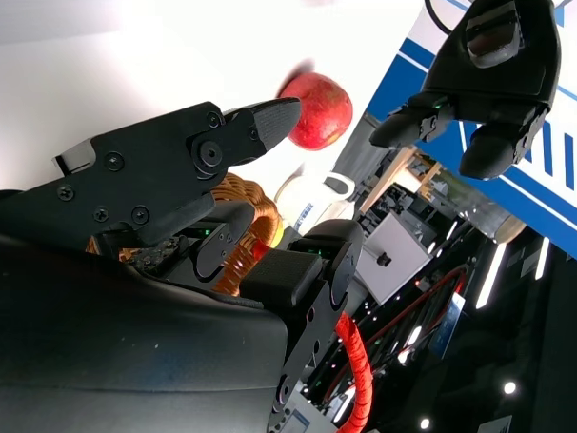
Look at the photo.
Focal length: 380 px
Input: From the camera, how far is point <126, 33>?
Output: 19 cm
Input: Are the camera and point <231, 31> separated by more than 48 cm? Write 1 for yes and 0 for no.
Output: 0
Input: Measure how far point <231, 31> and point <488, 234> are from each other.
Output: 146 cm
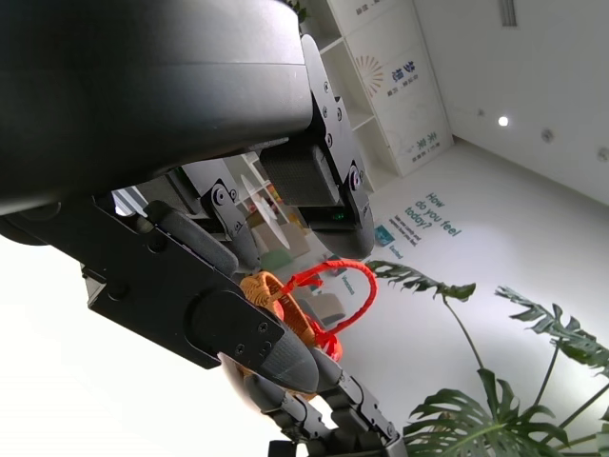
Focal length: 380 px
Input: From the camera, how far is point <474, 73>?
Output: 340 cm
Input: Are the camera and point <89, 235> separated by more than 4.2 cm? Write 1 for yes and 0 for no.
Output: 1
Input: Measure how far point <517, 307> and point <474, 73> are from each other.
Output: 210 cm
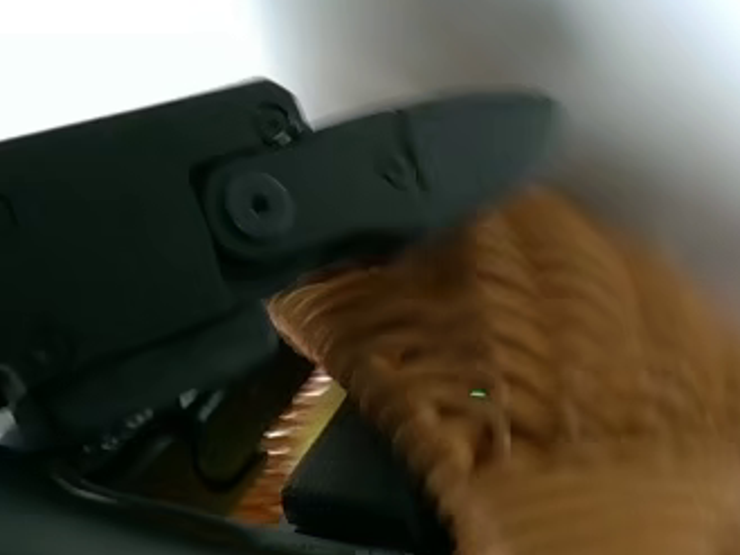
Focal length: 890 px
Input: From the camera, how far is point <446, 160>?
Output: 10 cm
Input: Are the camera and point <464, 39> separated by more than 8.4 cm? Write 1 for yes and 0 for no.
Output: 1
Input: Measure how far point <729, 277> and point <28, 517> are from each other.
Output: 15 cm
